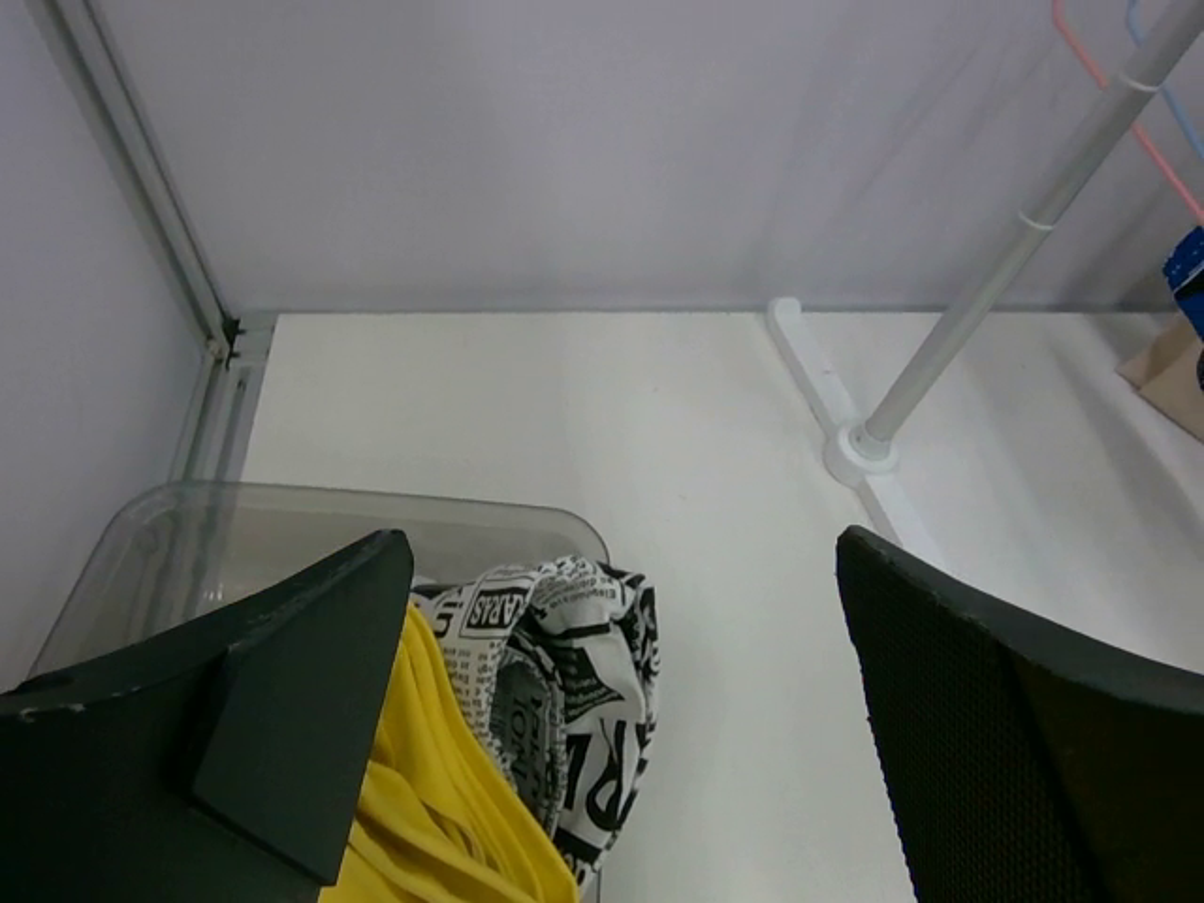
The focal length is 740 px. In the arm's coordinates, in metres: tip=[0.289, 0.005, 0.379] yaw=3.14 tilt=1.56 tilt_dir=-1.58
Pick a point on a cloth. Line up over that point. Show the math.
Cloth: pixel (441, 832)
Going straight down, the gripper lands at: (572, 837)
Offset right in the picture ≈ -0.057 m
Offset up in the picture ≈ -0.009 m
Picture right, in the arm's axes = (cos(yaw), sin(yaw)) = (cos(3.14), sin(3.14)) = (-1.000, 0.002)
Picture up, in the arm's axes = (-sin(yaw), cos(yaw)) = (-0.002, -1.000)
Move = offset right * picture right + offset up * picture up = -0.057 * (-1.000, 0.002) + (-0.009) * (-0.002, -1.000) = (0.057, 0.009) m
New position = tip + move = (0.289, 0.005) + (0.057, 0.009) = (0.346, 0.014) m
Length of the move = sqrt(0.057^2 + 0.009^2) = 0.058 m
Lined up before moving (within 0.02 m)? 0.058 >= 0.02, so no
